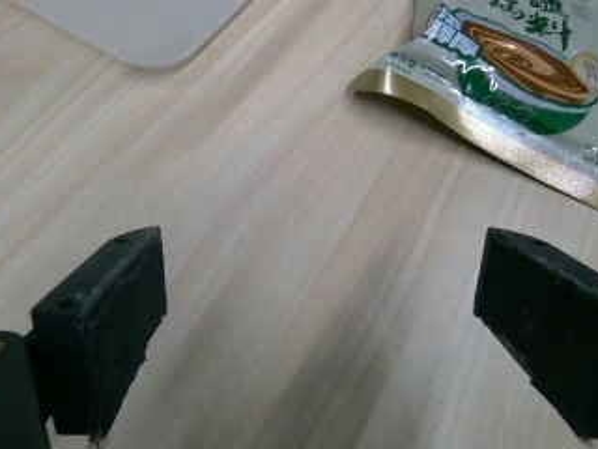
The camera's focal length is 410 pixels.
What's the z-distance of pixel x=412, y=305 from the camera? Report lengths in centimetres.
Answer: Roughly 13.5cm.
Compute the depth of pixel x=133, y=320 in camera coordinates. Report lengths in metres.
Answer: Approximately 0.078m.
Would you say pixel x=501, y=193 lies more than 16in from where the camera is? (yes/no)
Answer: No
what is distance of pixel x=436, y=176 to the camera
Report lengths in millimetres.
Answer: 159mm or so.
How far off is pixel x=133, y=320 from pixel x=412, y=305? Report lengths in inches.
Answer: The distance is about 3.6in.
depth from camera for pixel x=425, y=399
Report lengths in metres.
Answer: Around 0.123m.
